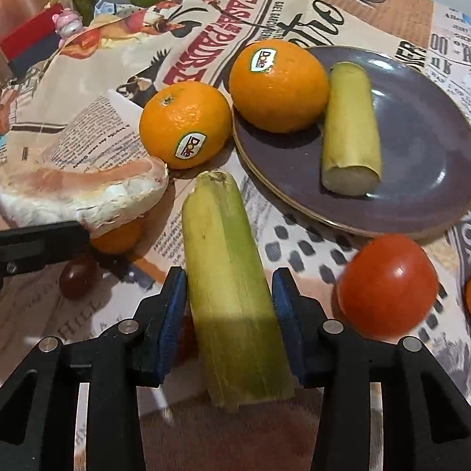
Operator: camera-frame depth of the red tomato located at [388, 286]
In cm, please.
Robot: 8.8 centimeters.
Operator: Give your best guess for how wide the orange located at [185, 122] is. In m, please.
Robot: 0.059 meters.
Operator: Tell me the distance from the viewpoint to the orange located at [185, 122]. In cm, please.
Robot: 14.8 centimeters.
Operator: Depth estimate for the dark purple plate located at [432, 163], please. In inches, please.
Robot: 5.9 inches.
